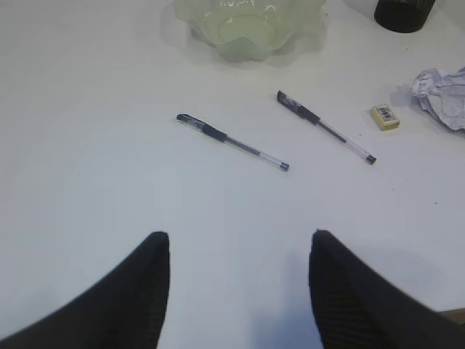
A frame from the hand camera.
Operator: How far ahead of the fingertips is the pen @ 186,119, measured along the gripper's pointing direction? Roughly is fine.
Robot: roughly 33 centimetres
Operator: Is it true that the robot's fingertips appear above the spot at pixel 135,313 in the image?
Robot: yes
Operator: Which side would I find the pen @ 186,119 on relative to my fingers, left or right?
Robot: left
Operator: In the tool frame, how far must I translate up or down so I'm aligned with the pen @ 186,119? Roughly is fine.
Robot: 4 centimetres down
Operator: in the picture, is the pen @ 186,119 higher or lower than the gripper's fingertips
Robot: higher
